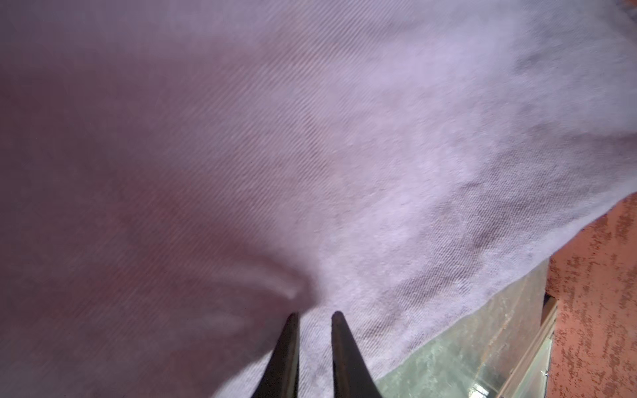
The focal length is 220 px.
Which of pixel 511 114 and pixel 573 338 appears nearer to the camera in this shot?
pixel 511 114

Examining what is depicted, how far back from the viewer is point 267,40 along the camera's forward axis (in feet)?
0.23

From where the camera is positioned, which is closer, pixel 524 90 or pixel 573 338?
pixel 524 90

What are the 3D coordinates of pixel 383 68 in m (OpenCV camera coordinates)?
(0.026, -0.046, 0.085)

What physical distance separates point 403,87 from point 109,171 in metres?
0.10

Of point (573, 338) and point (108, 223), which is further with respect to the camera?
point (573, 338)

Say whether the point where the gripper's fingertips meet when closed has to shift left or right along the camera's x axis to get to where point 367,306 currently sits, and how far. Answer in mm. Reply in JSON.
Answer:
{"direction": "right", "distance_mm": 27}

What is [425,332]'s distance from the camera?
0.14 m

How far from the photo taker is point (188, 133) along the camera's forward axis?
68mm

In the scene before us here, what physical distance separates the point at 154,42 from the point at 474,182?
0.503ft

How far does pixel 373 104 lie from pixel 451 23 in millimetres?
50

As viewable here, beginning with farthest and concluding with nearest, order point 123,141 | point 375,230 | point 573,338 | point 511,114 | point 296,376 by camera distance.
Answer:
point 573,338 → point 511,114 → point 375,230 → point 296,376 → point 123,141

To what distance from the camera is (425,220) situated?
11.9 cm

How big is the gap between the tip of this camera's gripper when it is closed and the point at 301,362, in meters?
0.03

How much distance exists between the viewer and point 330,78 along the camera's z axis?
79mm

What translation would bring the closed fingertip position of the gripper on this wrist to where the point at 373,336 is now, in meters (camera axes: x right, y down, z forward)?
(0.031, 0.021, 0.028)

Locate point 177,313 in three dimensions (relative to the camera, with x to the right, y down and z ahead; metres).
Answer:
(-0.048, 0.037, 0.077)

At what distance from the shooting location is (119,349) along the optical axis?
7.0 centimetres

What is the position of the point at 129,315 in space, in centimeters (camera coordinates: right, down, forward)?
(-5.9, 3.5, 7.0)

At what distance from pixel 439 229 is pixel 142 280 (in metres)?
0.13

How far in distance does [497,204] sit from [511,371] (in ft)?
1.13

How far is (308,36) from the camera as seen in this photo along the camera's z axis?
0.07 metres

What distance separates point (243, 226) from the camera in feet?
0.27

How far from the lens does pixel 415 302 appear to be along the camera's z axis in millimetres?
126

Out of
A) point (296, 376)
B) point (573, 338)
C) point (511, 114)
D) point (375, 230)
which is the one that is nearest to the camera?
point (296, 376)

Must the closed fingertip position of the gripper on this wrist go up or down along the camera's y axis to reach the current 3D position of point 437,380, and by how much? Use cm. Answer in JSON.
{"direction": "down", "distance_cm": 10.2}

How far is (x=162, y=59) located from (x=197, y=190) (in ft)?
0.12
